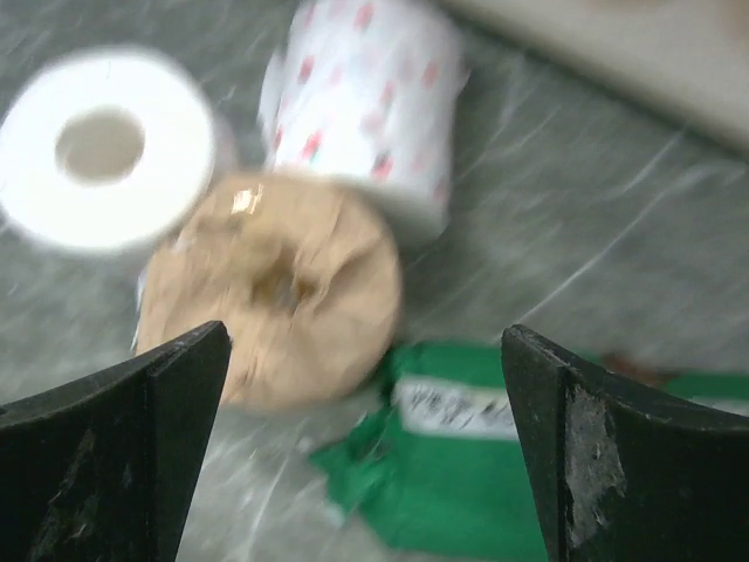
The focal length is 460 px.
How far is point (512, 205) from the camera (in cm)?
32.9
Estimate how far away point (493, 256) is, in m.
0.321
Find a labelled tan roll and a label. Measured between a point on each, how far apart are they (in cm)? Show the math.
Labelled tan roll: pixel (284, 258), depth ≈ 20.4 cm
Label: pixel (440, 409), depth ≈ 19.0 cm
Difference in the image plane ≈ 9.2 cm
Depth difference = 20.4 - 19.0 = 1.4 cm
Total distance = sqrt(difference in the image plane^2 + depth difference^2) = sqrt(9.2^2 + 1.4^2) = 9.3 cm
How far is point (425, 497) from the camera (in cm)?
18.8
